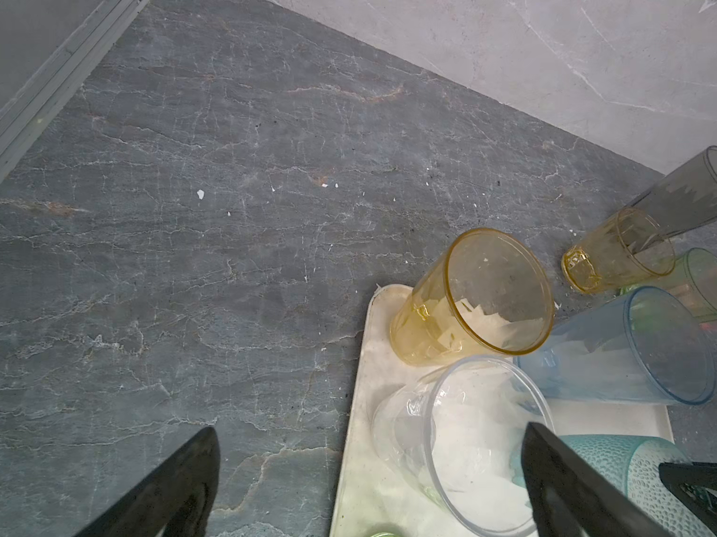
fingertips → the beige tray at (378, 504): 8.5 in
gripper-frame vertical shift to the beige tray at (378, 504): down 7.7 in
